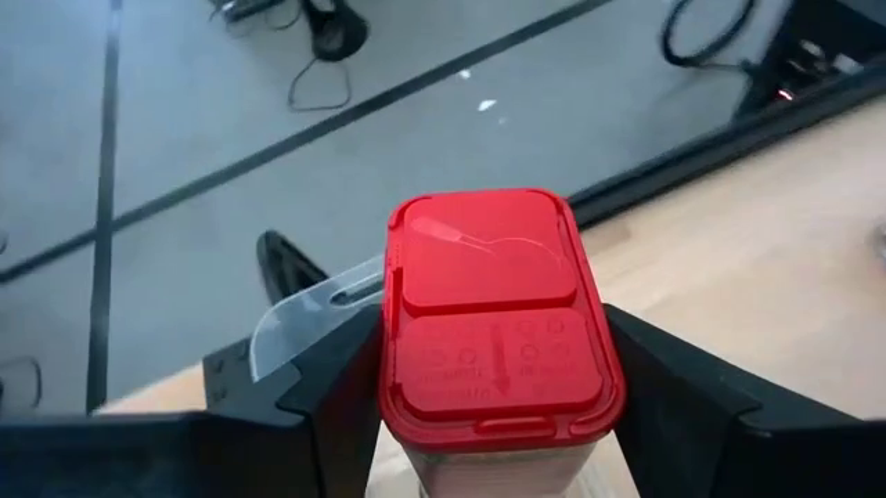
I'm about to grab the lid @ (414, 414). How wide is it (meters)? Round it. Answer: About 0.04 m
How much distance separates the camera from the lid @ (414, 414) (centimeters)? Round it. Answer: About 8 cm
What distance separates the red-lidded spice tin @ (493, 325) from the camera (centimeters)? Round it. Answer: About 9 cm
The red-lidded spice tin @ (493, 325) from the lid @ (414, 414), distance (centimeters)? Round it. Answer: About 2 cm
